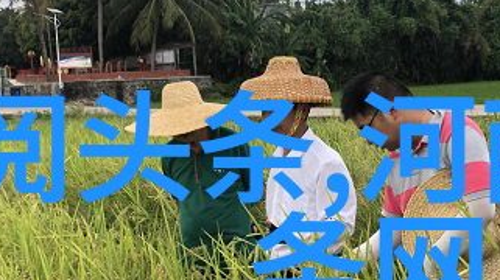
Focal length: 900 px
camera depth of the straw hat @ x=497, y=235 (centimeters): 262
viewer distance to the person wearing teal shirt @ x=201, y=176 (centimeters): 377
